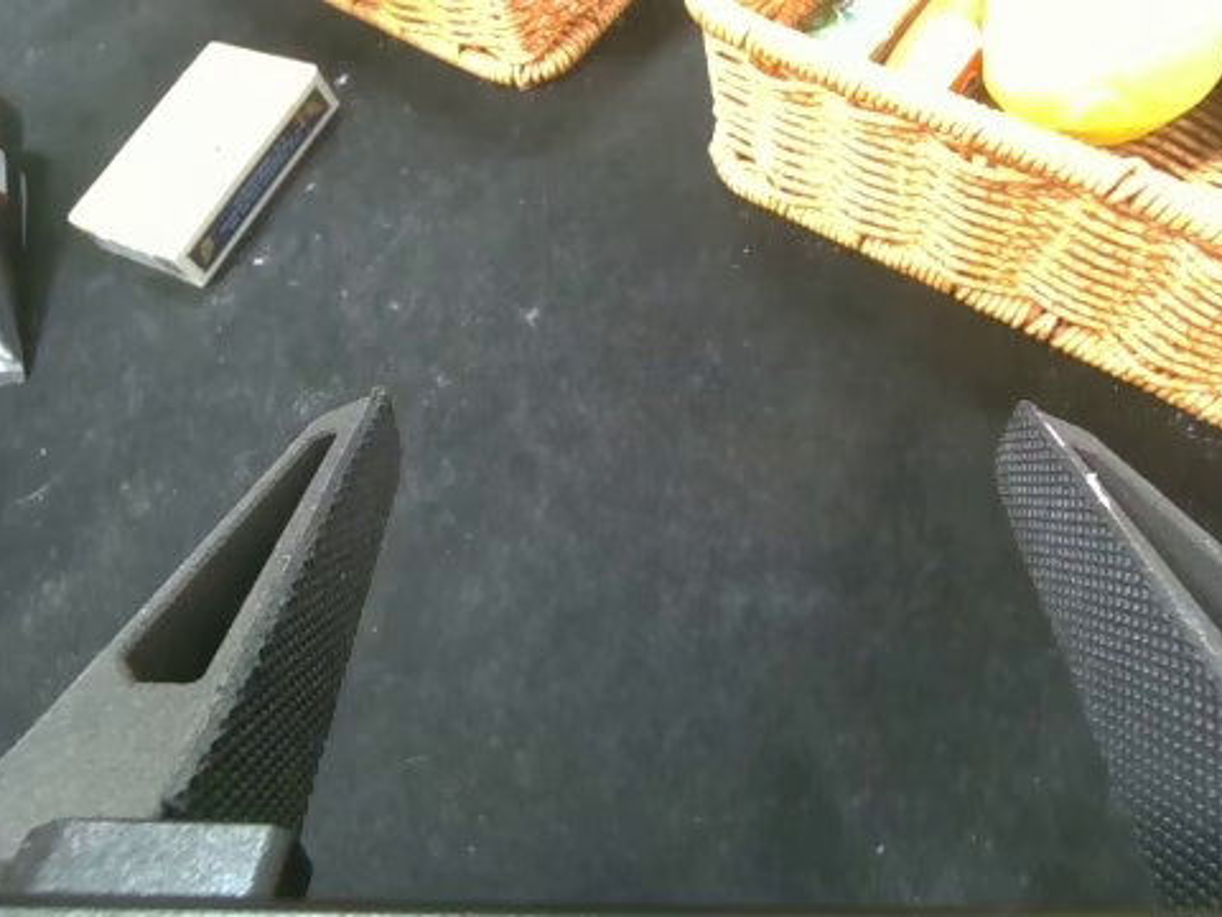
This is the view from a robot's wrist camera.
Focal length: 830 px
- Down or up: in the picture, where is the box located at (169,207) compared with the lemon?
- Down.
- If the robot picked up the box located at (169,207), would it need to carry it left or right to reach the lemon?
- Right.
